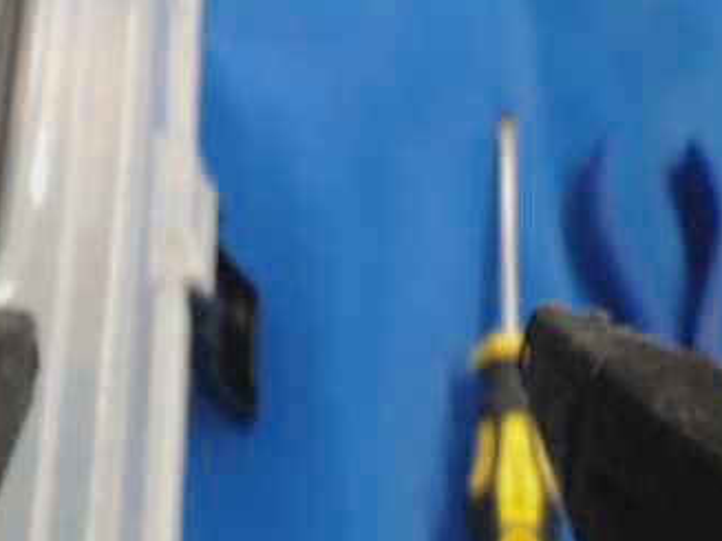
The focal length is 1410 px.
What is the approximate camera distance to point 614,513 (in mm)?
142

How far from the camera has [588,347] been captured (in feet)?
0.472

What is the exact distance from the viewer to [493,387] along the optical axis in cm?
44.3

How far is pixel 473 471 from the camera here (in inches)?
17.39

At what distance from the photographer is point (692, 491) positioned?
0.116 meters

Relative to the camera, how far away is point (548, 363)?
157mm

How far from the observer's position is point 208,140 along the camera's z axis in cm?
52.0

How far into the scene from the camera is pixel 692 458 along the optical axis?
0.115m
